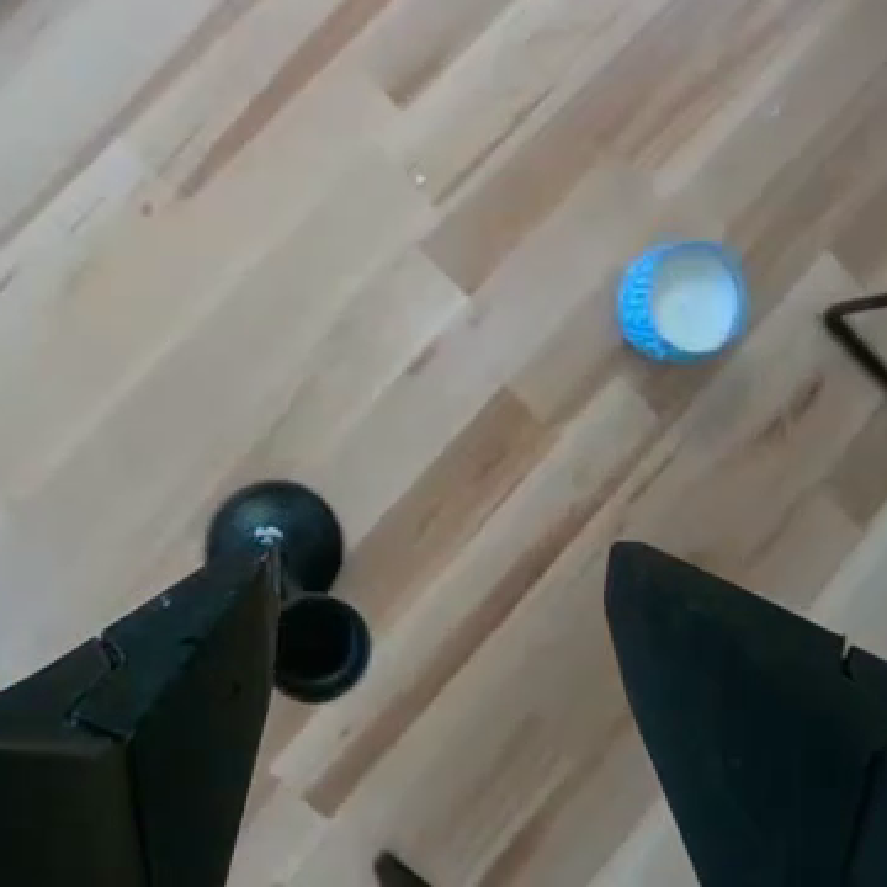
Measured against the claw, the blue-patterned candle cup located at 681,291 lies right.
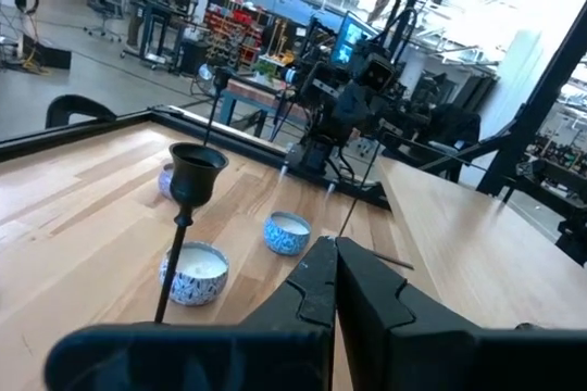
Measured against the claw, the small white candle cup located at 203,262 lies left.
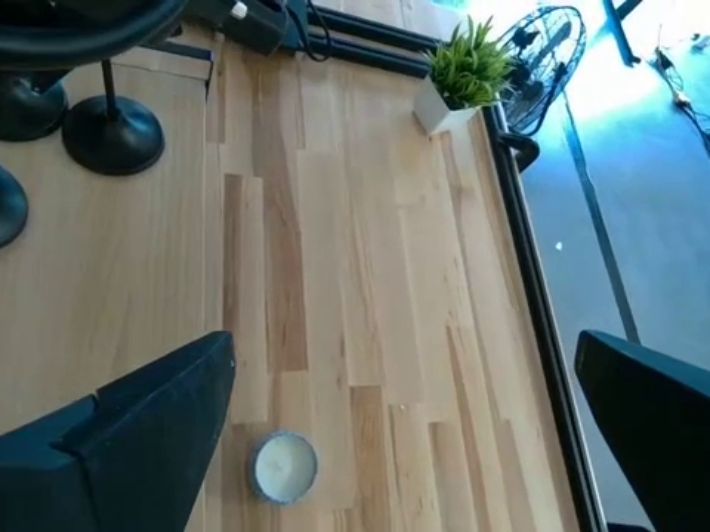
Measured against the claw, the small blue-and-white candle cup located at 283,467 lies left.
